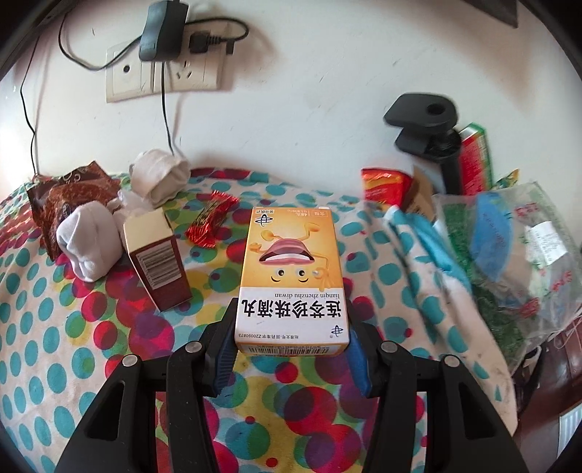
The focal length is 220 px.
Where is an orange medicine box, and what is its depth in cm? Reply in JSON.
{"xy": [291, 273], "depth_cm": 10.9}
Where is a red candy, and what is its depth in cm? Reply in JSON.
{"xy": [209, 222], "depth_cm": 18.3}
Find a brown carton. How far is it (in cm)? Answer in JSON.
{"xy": [156, 262], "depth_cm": 10.8}
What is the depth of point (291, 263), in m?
0.113
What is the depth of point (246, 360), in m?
0.124
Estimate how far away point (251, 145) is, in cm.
25.0
